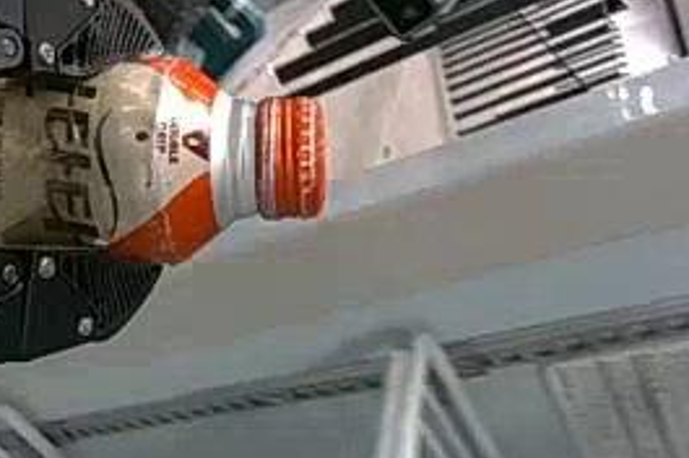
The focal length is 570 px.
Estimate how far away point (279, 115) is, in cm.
14.0
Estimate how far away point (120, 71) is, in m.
0.13
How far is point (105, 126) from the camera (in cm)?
12.8
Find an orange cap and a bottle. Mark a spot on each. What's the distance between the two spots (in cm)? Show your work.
Orange cap: at (292, 139), depth ≈ 13.8 cm
Bottle: at (123, 160), depth ≈ 12.8 cm
Difference across the image ≈ 3.8 cm
Depth difference = 13.8 − 12.8 = 1.0 cm
Straight-line distance = √(difference across the image² + depth difference²) = √(3.8² + 1.0²) = 3.9 cm
